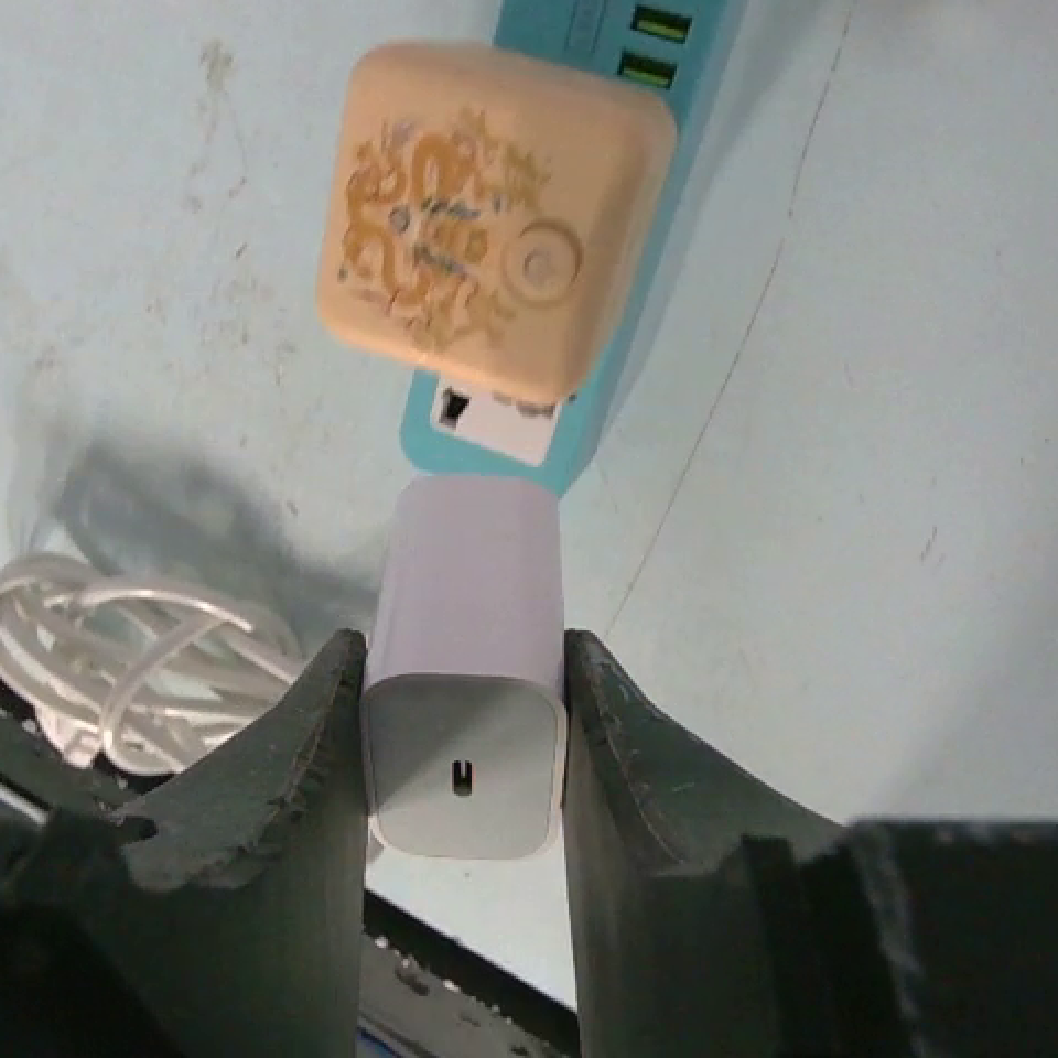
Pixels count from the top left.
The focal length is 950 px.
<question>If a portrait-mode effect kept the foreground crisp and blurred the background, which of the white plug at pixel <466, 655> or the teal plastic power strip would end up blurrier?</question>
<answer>the teal plastic power strip</answer>
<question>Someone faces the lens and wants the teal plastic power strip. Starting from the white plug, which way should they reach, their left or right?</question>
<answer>left</answer>
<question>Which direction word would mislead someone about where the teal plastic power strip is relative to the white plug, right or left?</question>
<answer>left</answer>
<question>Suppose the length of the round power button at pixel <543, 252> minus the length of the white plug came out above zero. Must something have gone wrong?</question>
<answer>yes</answer>
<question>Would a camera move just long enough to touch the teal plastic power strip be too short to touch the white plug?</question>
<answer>no</answer>
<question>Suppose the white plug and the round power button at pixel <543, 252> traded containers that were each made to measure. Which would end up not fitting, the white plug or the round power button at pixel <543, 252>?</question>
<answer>the white plug</answer>
